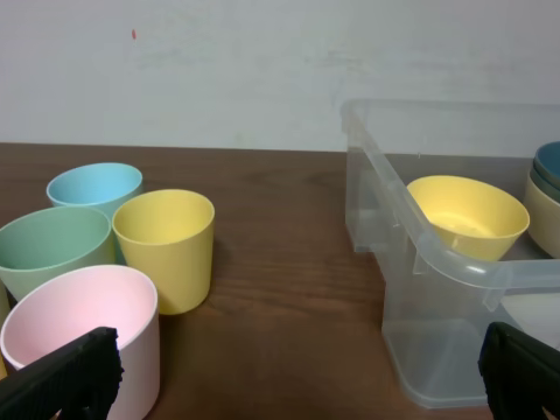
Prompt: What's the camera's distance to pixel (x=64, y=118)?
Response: approximately 595 mm

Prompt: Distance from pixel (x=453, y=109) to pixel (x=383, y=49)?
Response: approximately 182 mm

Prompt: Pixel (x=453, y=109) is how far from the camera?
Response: approximately 386 mm

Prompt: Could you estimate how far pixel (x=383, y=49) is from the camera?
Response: approximately 520 mm

